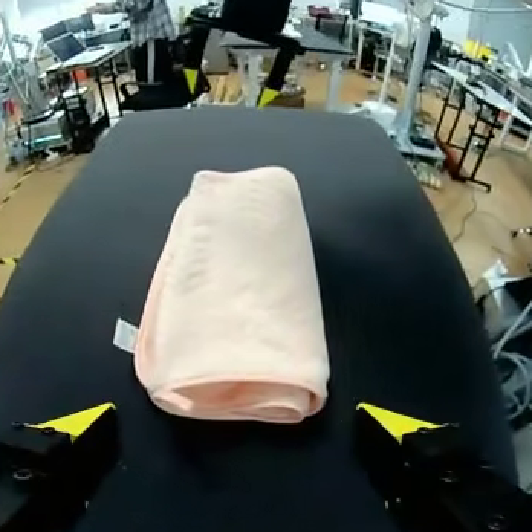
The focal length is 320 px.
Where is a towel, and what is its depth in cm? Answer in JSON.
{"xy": [230, 347], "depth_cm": 28.2}
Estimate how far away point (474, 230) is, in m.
1.501
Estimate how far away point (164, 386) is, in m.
0.261
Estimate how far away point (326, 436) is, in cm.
27.8
